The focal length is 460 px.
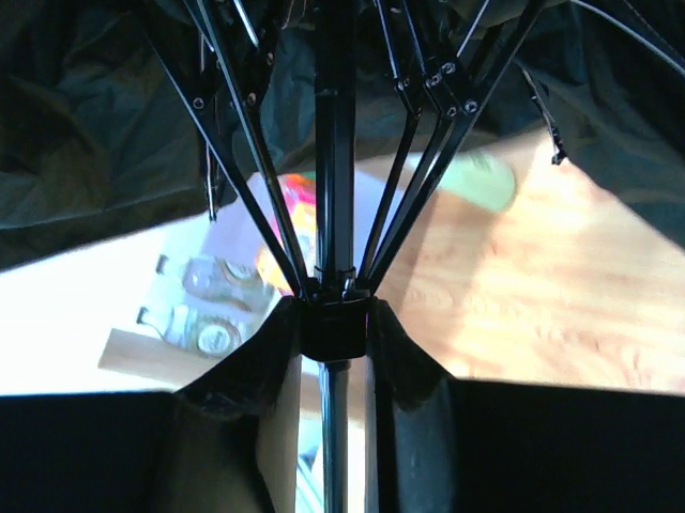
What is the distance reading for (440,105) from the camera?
12.3cm

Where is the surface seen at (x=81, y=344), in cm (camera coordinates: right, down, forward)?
(-41.2, 13.9, 71.2)

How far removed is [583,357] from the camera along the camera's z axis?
1.500ft

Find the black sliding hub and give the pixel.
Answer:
(337, 327)

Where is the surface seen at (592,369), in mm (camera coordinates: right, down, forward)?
(241, 109, 446)

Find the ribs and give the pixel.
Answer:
[231, 167]

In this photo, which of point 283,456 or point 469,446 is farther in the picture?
point 283,456

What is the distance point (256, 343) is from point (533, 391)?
0.247 ft

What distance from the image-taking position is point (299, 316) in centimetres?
12.4

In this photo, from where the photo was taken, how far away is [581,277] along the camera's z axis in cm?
48.8

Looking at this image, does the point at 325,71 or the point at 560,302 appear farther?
the point at 560,302

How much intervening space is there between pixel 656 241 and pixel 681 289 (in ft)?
0.173

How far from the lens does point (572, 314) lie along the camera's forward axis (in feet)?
1.584

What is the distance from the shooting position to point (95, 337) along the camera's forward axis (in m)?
0.717

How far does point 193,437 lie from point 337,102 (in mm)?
96

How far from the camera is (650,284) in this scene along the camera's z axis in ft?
1.389

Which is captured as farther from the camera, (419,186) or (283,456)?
(419,186)

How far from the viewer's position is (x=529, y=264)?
1.822 ft

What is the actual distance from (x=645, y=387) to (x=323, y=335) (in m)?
0.392
